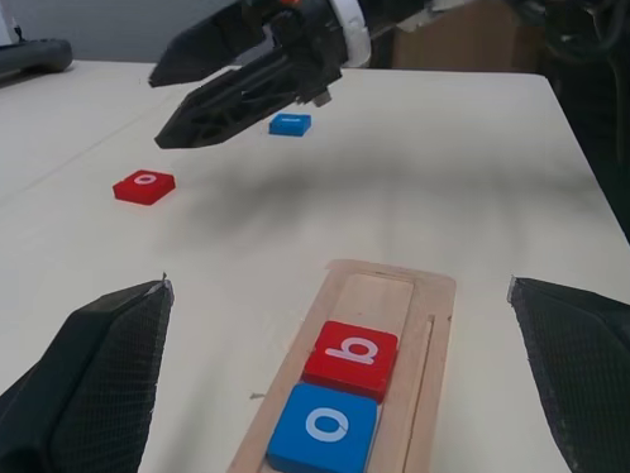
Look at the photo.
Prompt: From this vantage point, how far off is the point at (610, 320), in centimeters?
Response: around 7.4cm

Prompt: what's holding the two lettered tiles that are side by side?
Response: a wooden tray

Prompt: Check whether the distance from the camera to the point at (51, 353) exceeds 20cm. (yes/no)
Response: no

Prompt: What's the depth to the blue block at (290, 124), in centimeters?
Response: around 41.3cm

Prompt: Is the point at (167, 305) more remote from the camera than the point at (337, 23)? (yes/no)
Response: no

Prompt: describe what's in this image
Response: A wrist camera view of a pale table with red and blue lettered tiles, two of them in a wooden tray, and another dark robot gripper reaching in from above.

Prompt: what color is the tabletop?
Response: off-white

